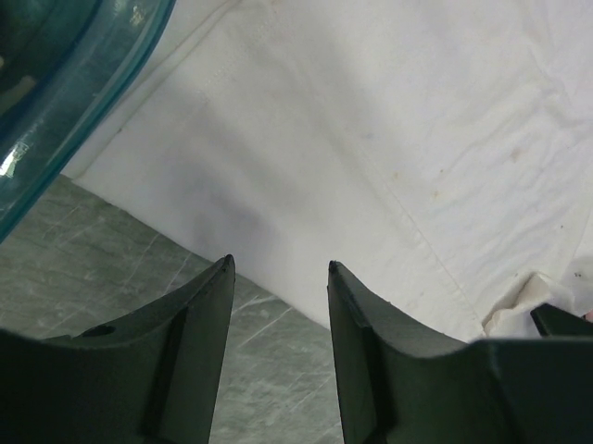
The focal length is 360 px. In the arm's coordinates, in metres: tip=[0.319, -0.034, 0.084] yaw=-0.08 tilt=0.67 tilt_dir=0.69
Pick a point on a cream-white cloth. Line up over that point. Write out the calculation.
Cream-white cloth: at (404, 141)
Going straight down, the gripper lands at: (222, 208)
Error right in the picture ~ 0.129 m
Error up in the picture ~ 0.026 m
Picture right, in the arm's axes = (cos(yaw), sin(yaw)) = (cos(-0.08), sin(-0.08)) = (0.997, -0.080)
Picture up, in the arm's axes = (-sin(yaw), cos(yaw)) = (0.080, 0.997)
Move = error right * picture right + error up * picture up = 0.129 * (0.997, -0.080) + 0.026 * (0.080, 0.997) = (0.131, 0.016) m
New position = tip + move = (0.319, -0.034) + (0.131, 0.016) = (0.450, -0.018) m
Length of the move = sqrt(0.131**2 + 0.016**2) = 0.132 m
Already lined up (within 0.02 m)? 0.132 >= 0.02, so no
